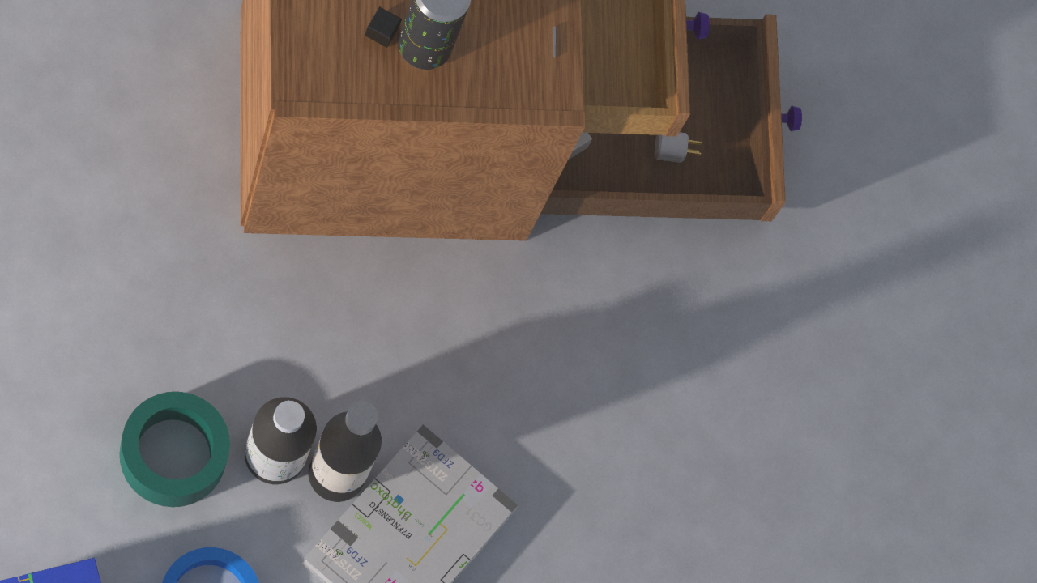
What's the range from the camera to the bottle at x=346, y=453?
11.1 feet
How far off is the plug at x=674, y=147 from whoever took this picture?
12.0 feet
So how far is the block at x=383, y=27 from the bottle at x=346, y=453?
1.4 feet
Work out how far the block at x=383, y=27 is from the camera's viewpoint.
10.8 feet
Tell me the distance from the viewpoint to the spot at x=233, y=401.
11.7 feet
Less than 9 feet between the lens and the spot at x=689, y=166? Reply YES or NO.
NO
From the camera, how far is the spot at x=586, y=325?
12.0 feet
